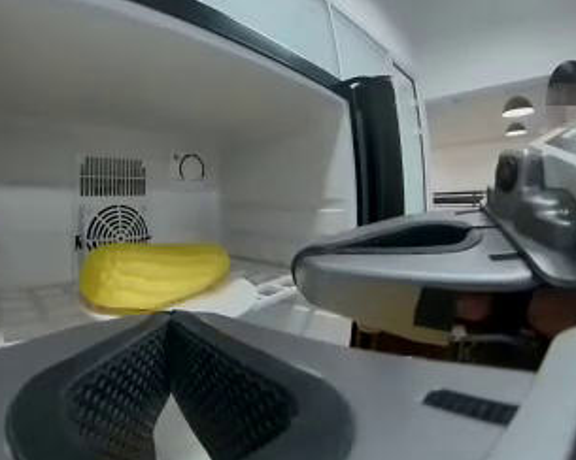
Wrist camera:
less depth (pixel (210, 115) vs the corn near (153, 272))	The corn near (153, 272).
less depth (pixel (348, 127) vs pixel (184, 53))	Pixel (184, 53).
less depth (pixel (155, 319) vs pixel (418, 172))	Pixel (155, 319).
less depth (pixel (65, 27) vs pixel (271, 240))	Pixel (65, 27).
the corn near (153, 272) to pixel (348, 127) straight line	24.9 cm.
pixel (271, 240)–pixel (65, 27) distance	32.5 cm.
